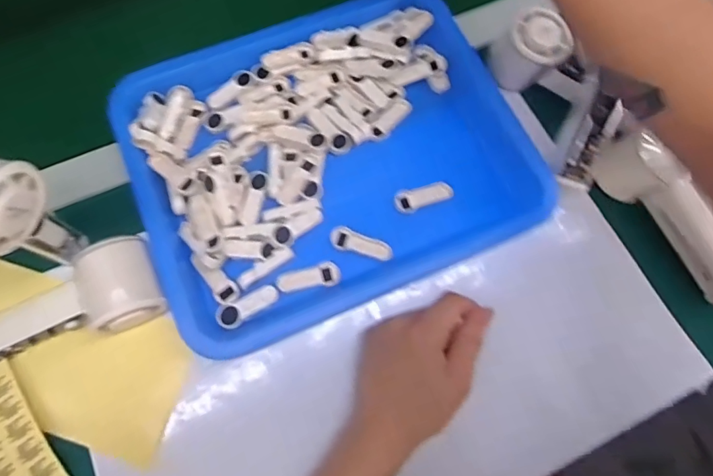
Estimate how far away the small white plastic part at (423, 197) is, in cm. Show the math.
Opposite edges: (395, 205), (453, 189)
Physical size ≈ 5.4 cm
Apparent size = sqrt((453 - 395)^2 + (205 - 189)^2) = 60 px
Focal length ≈ 470 px
Depth = focal length * physical size / apparent size = 470 * 5.4 / 60 = 42.3 cm
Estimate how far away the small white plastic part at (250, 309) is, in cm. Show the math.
Opposite edges: (217, 322), (278, 293)
Physical size ≈ 5.4 cm
Apparent size = sqrt((278 - 217)^2 + (322 - 293)^2) = 68 px
Depth = focal length * physical size / apparent size = 470 * 5.4 / 68 = 37.3 cm
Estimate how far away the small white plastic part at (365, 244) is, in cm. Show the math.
Opposite edges: (331, 233), (392, 256)
Physical size ≈ 5.5 cm
Apparent size = sqrt((392 - 331)^2 + (256 - 233)^2) = 65 px
Depth = focal length * physical size / apparent size = 470 * 5.5 / 65 = 39.8 cm
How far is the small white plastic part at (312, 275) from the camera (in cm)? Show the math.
Opposite edges: (277, 287), (340, 270)
Physical size ≈ 5.3 cm
Apparent size = sqrt((340 - 277)^2 + (287 - 270)^2) = 65 px
Depth = focal length * physical size / apparent size = 470 * 5.3 / 65 = 38.3 cm
